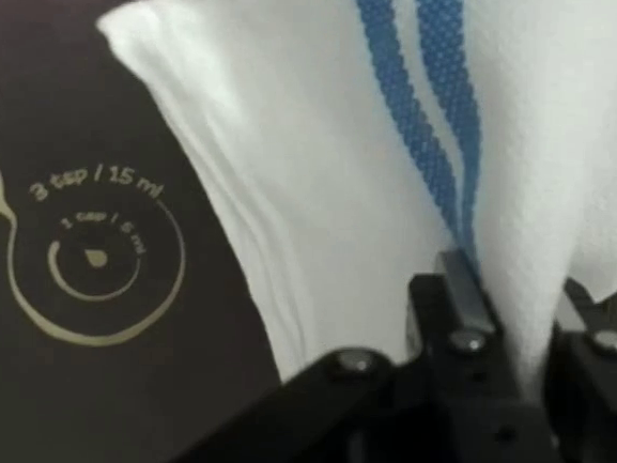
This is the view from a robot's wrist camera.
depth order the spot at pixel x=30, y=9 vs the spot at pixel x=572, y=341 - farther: the spot at pixel x=30, y=9
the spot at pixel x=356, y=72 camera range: 16.2 cm
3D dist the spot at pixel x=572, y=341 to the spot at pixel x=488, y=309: 1.8 cm
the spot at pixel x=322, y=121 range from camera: 17.0 cm
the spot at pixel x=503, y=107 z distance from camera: 14.3 cm
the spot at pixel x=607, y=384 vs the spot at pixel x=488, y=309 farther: the spot at pixel x=488, y=309
